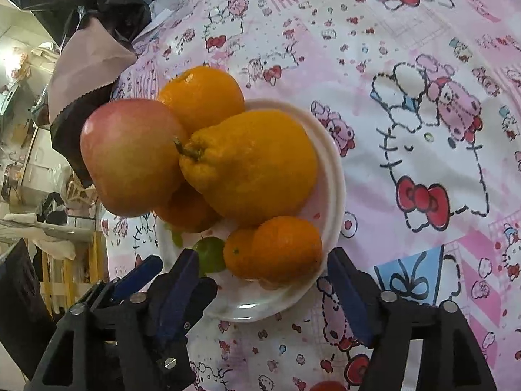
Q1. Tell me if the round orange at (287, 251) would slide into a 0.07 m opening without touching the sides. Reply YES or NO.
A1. YES

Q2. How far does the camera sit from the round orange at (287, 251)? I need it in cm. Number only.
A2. 12.4

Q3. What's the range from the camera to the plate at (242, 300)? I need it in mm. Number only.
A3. 172

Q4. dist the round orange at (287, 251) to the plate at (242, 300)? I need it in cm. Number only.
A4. 7.9

